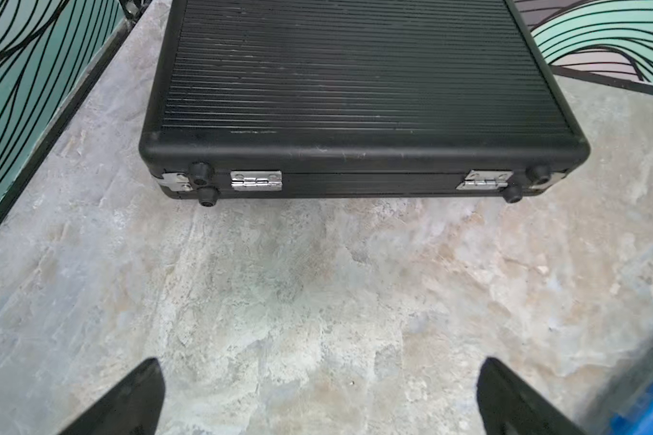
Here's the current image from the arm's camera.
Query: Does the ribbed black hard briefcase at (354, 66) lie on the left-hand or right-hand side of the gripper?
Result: Right
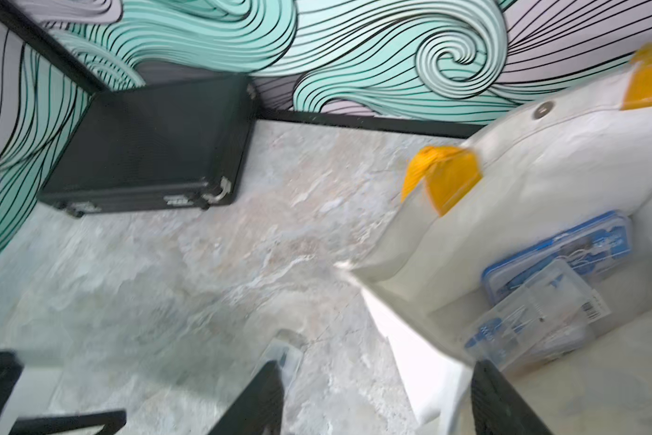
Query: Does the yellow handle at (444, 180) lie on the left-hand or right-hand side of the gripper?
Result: Right
